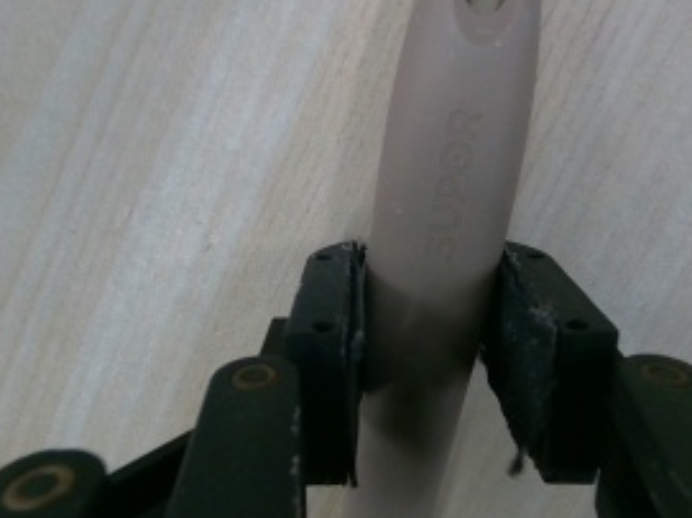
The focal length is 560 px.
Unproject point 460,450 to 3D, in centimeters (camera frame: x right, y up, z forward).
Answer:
(2.5, -4.2, 12.1)

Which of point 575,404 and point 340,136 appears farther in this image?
point 340,136

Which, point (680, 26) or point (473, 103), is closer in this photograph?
point (473, 103)

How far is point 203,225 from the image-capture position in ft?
0.373

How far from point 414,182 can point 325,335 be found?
27 millimetres

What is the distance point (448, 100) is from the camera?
0.257 ft

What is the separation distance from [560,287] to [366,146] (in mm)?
47

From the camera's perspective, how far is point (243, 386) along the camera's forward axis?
0.069 meters

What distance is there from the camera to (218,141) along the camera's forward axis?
0.359 ft

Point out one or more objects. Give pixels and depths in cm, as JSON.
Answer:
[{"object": "handle", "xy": [458, 156], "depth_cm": 8.1}]

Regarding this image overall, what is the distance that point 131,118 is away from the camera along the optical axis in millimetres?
110

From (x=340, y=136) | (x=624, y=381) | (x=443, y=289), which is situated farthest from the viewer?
(x=340, y=136)

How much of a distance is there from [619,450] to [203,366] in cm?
8.5

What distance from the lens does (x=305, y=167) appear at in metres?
0.109

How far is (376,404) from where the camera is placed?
0.096 meters

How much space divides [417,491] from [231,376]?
0.161 feet

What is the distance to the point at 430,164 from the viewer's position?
0.268 ft

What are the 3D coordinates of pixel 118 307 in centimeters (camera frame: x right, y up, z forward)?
(-4.7, -1.0, 11.9)
